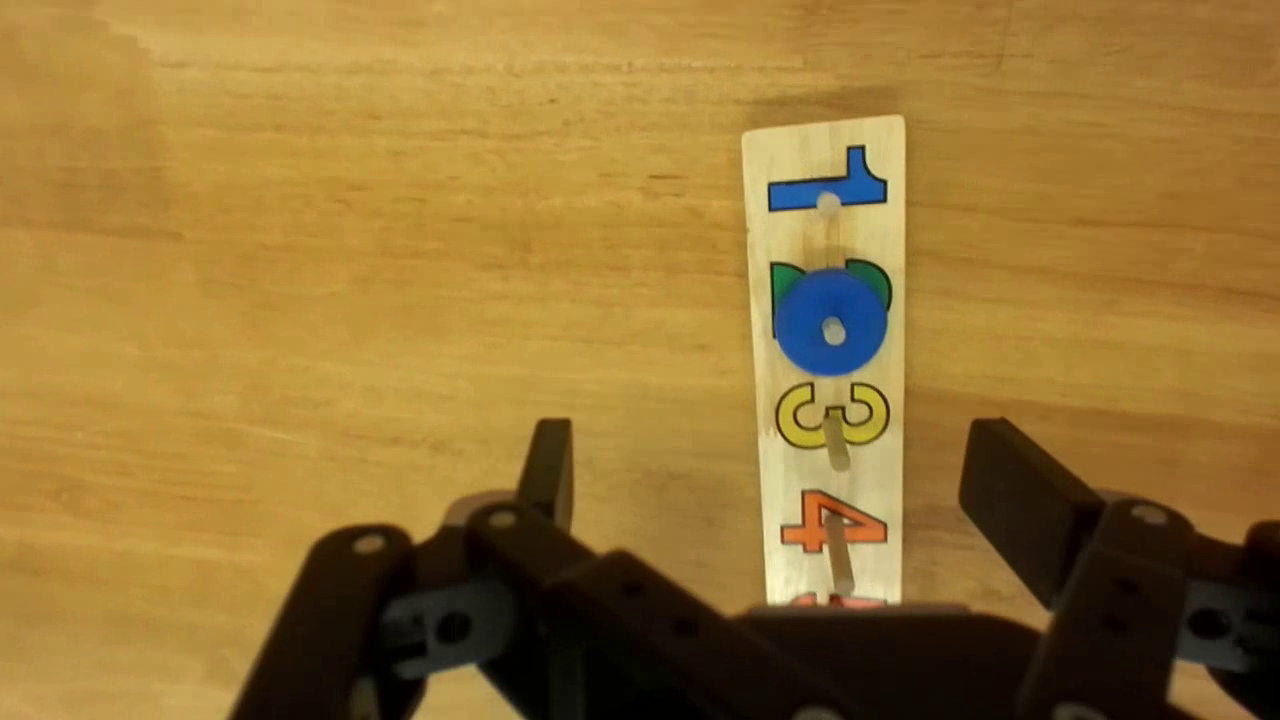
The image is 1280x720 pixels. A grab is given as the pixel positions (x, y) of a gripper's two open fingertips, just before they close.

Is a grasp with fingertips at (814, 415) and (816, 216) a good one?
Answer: Yes

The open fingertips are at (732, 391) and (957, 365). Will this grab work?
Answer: No

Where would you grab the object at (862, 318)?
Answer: [[749, 342], [917, 296]]

